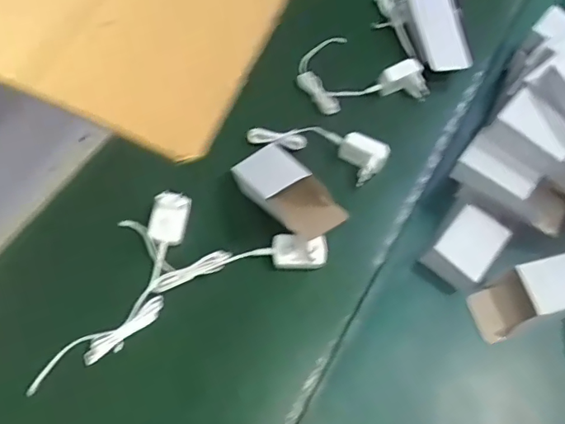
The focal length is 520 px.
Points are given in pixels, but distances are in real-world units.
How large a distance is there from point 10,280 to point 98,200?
0.412 ft

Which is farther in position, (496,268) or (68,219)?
(496,268)

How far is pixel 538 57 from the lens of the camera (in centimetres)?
70.2

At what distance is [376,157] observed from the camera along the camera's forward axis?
689 millimetres

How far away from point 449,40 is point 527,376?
0.487m

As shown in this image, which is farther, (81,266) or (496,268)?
(496,268)

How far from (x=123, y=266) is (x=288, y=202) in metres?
0.209

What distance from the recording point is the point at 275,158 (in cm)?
63.3

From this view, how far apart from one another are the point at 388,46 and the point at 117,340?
60.2 centimetres

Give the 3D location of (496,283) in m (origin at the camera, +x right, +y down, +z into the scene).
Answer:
(0.271, 0.090, 0.660)

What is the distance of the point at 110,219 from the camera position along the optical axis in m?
0.606

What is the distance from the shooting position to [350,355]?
1.945ft

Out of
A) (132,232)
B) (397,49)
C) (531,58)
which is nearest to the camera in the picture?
(132,232)

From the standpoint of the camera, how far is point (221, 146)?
692 mm

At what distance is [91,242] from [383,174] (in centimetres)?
46.7

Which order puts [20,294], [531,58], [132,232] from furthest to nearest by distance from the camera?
[531,58]
[132,232]
[20,294]

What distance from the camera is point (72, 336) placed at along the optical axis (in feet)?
1.875

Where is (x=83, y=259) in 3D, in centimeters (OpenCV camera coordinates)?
(-22.8, 5.4, 59.1)

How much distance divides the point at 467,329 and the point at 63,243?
1.599 feet

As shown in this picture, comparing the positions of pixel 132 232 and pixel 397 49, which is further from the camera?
pixel 397 49

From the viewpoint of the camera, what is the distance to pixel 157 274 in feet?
2.013

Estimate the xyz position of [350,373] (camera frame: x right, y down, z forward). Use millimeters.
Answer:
(77, 183, 589)

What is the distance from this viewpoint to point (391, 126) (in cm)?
83.0
